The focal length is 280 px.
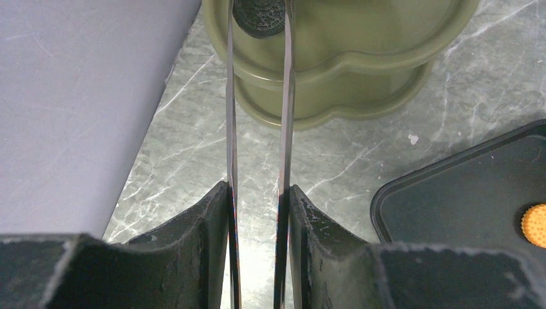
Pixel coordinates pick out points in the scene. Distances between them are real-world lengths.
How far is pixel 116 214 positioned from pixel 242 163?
191 mm

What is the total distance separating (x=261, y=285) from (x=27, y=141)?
0.963 ft

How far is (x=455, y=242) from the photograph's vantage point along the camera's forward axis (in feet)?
1.06

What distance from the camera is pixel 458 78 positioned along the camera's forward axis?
332mm

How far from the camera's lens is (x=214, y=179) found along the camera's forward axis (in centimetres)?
36.5

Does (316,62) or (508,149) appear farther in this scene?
(508,149)

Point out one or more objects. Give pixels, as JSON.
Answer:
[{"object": "dark disc", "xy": [259, 14]}]

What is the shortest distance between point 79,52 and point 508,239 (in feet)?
1.65

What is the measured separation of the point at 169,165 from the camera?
1.228 ft

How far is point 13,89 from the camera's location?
0.748 feet

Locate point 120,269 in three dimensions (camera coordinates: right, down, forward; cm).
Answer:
(-2.2, 1.6, 4.0)

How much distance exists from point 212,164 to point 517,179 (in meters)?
0.37

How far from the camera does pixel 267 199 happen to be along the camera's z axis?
0.35m

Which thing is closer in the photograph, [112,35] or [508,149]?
[112,35]

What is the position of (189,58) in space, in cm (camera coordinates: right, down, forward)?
(-11.3, -13.4, 37.8)

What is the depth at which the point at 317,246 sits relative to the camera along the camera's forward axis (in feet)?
0.23

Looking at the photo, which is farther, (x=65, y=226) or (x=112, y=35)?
(x=65, y=226)

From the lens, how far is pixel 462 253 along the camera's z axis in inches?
1.33
